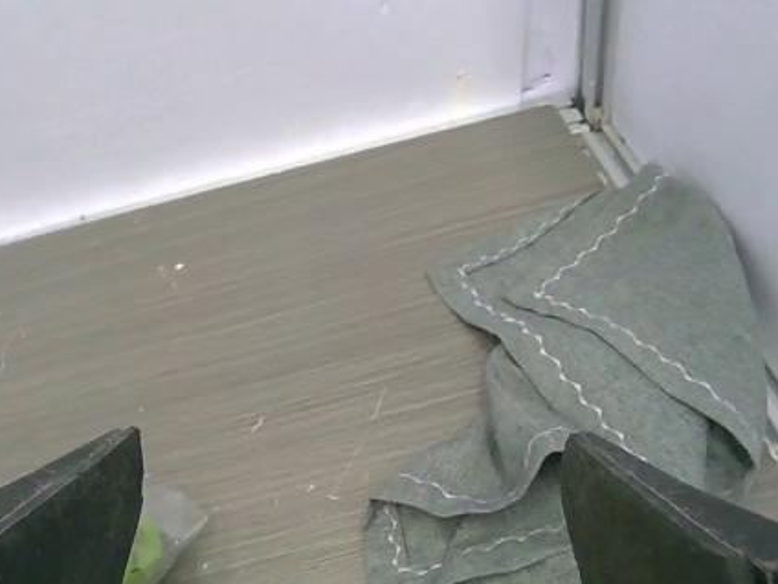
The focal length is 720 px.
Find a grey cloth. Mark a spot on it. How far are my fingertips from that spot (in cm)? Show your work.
Where the fingertips would meet: at (348, 447), depth ≈ 14.9 cm
Grey cloth: at (615, 302), depth ≈ 53.1 cm
Forward = object depth − fingertip depth = 53.1 − 14.9 = 38.2 cm
Right of the fingertips ≈ 19.1 cm
Down from the fingertips ≈ -6.1 cm
Straight-line distance = √(forward² + right² + down²) = √(38.2² + 19.1² + (-6.1)²) = 43.1 cm
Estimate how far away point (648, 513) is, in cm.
10.5
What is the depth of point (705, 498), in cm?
10.5
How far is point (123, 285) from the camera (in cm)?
67.2
